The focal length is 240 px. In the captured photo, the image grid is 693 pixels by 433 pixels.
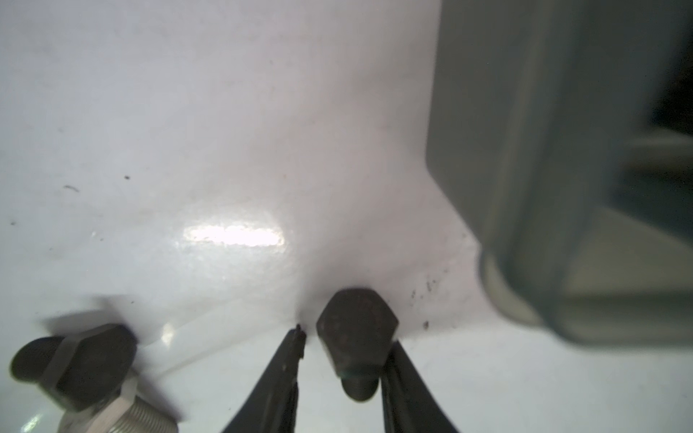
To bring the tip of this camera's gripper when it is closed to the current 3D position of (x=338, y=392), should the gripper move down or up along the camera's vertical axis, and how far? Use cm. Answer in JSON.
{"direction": "down", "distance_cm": 3.3}

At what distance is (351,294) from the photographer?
0.288 feet

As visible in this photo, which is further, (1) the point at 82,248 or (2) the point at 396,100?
(1) the point at 82,248

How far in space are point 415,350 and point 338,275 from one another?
0.048 meters

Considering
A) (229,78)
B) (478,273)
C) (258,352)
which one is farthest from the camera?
(258,352)

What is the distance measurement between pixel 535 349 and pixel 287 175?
0.117 meters

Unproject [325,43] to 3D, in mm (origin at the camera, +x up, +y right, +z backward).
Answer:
(36, -3, -58)

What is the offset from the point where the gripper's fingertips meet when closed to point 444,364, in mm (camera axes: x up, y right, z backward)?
(-14, 47, -10)

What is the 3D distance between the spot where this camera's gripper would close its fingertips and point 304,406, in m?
0.054

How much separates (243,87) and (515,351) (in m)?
0.134

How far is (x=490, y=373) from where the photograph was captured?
0.105 metres

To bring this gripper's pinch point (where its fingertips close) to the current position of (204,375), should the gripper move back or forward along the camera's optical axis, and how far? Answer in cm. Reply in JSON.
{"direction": "forward", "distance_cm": 1.9}

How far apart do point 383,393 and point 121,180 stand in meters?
0.109

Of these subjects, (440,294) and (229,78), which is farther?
(440,294)

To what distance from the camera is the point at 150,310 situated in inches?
3.82

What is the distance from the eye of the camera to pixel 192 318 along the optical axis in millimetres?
98

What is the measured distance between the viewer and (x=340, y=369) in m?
0.072

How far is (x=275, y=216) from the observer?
78 millimetres

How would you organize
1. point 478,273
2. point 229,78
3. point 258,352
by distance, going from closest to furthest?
1. point 229,78
2. point 478,273
3. point 258,352

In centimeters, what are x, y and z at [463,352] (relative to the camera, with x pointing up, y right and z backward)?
(-5.7, 5.2, -10.0)

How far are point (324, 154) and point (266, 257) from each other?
0.041 meters

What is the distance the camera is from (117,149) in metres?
0.069

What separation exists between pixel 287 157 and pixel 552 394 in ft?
0.492

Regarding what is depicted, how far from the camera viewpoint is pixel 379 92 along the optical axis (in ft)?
0.203

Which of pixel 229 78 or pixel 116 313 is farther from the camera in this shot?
pixel 116 313

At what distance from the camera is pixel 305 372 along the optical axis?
110 millimetres

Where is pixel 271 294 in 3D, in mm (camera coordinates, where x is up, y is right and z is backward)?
(-32, -25, -92)
